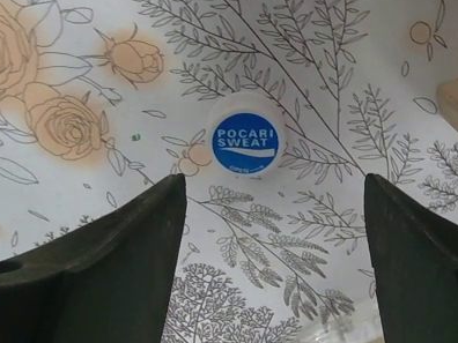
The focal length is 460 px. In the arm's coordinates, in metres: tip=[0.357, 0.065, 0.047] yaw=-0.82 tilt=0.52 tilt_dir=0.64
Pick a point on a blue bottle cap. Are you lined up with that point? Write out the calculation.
Blue bottle cap: at (245, 139)
Where the gripper would land: (271, 158)
Error right in the image ≈ -0.009 m
Error up in the image ≈ 0.008 m
Image right, in the arm's axes = (cos(yaw), sin(yaw)) = (cos(-0.82), sin(-0.82)) = (0.682, -0.731)
Image up, in the arm's axes = (-sin(yaw), cos(yaw)) = (0.731, 0.682)
Move = error right × image right + error up × image up = -0.009 × (0.682, -0.731) + 0.008 × (0.731, 0.682) = (0.000, 0.012) m
Goal = tip + move = (0.357, 0.065) + (0.000, 0.012) = (0.357, 0.077) m
Distance to move = √(0.000² + 0.012²) = 0.012 m
Lined up (within 0.02 m)? 0.012 < 0.02, so yes
